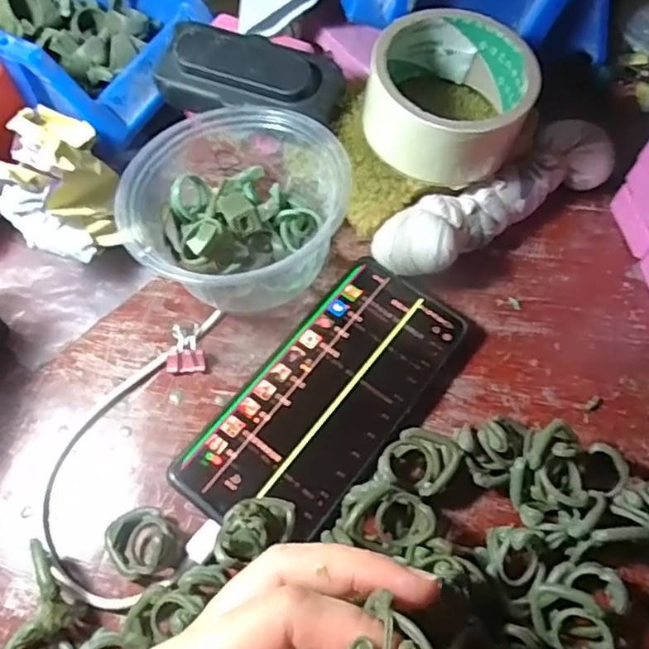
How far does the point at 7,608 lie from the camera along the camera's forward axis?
0.26 metres

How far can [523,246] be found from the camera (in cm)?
36.0

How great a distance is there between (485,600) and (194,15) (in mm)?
381

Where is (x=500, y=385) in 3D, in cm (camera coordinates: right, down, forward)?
(9.4, 3.3, 31.8)

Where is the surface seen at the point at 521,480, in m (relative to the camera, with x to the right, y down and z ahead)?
(0.091, 0.072, 0.276)

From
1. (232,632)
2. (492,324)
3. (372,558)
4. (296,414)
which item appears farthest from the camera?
(492,324)

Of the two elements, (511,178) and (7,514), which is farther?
(511,178)

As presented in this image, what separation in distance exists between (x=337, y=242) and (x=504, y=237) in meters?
0.10

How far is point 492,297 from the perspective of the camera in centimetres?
34.3

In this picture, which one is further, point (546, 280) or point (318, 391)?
point (546, 280)

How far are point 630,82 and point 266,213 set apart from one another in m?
0.27

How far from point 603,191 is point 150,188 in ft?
0.91

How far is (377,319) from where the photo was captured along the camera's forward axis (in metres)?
0.32

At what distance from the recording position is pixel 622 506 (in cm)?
26.7

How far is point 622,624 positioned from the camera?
26.6 cm

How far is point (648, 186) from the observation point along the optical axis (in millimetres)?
338

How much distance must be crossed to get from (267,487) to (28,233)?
0.18 m

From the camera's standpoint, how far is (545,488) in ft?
0.89

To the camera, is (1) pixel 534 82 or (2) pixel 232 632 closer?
(2) pixel 232 632

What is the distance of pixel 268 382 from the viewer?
0.999 feet

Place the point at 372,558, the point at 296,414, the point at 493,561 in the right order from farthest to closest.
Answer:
the point at 296,414
the point at 493,561
the point at 372,558

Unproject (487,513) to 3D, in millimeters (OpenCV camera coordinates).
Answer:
(79, 91, 287)

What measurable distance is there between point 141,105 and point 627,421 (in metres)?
0.33
